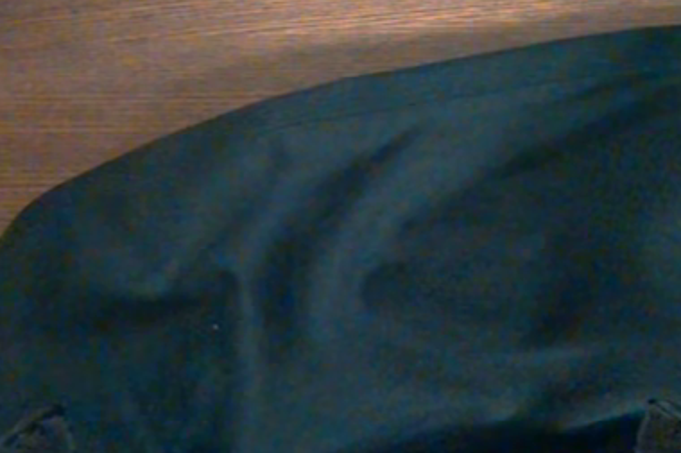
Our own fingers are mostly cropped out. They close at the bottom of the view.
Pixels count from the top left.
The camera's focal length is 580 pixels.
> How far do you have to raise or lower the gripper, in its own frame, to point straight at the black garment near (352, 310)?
5.1 centimetres down.
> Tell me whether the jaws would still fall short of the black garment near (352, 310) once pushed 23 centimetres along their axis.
No.
